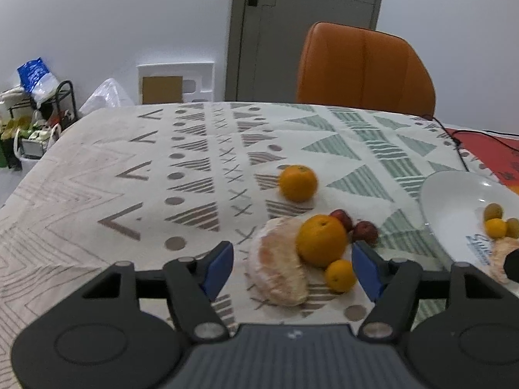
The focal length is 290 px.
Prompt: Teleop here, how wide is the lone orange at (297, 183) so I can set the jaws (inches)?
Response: 1.6 in, roughly.

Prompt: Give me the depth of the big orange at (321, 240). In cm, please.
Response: It's 21.4 cm away.

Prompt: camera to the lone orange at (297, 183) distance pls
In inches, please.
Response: It's 11.0 in away.

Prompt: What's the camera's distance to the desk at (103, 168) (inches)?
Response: 11.2 in, roughly.

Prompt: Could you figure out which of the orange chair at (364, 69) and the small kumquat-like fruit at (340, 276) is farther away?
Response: The more distant is the orange chair.

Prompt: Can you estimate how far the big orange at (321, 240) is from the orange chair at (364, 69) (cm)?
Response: I get 71.4 cm.

